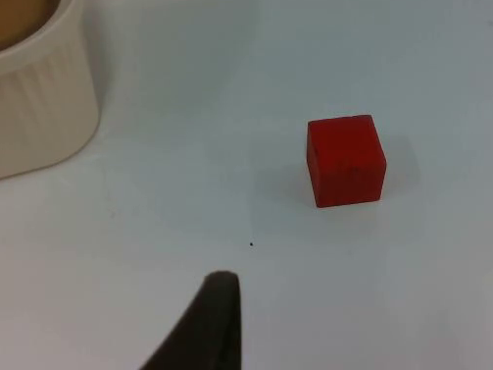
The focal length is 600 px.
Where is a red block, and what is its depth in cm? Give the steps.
Position in the image: (345, 160)
Edges: (341, 116), (351, 204)
Apparent size = √((351 - 341)² + (204 - 116)²) = 89 px
Physical size ≈ 6.8 cm
Distance = focal length × physical size / apparent size = 600 × 6.8 / 89 = 45.8 cm
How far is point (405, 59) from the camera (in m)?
0.570
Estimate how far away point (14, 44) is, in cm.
41.1
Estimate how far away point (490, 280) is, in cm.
41.9
